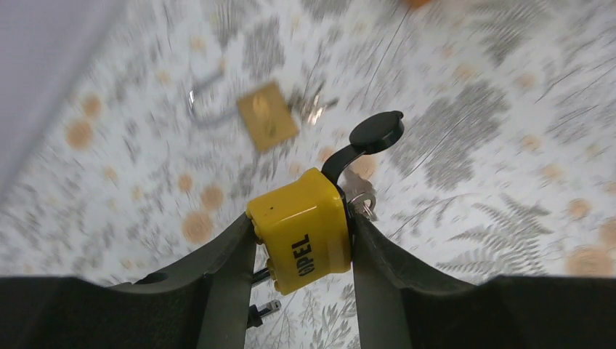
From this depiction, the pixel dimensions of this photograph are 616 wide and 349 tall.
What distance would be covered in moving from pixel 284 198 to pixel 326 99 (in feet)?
0.777

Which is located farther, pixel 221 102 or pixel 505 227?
pixel 221 102

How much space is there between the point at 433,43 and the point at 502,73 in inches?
2.99

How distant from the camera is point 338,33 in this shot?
1.132 feet

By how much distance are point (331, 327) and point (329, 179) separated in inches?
10.37

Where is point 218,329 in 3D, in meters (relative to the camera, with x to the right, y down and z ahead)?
(-0.023, 0.038, 0.078)

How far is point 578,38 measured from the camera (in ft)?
1.001

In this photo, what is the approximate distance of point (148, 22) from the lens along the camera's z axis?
0.385 m

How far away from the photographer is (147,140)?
1.256 feet

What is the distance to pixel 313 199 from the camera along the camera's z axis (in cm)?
12.6

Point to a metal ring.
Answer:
(363,205)

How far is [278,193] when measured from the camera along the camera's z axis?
0.134 meters

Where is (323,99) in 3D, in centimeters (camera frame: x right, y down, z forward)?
(1.6, -8.6, 34.7)

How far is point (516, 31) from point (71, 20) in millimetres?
507

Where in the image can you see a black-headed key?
(255, 316)

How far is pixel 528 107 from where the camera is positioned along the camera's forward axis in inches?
12.26

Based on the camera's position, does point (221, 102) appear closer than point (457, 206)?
No

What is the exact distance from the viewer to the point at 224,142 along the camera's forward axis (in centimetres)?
36.5

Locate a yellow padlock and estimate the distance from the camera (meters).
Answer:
(301, 236), 0.129 meters
